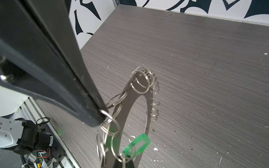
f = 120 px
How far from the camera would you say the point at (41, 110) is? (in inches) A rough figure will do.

Its depth is about 21 in.

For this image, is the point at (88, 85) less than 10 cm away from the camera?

yep

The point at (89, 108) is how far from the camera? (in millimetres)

Looks like 71 mm.

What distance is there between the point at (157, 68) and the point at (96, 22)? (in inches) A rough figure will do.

About 21 in.

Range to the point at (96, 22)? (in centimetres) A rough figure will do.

Around 77 cm.

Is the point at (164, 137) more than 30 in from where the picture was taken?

nope

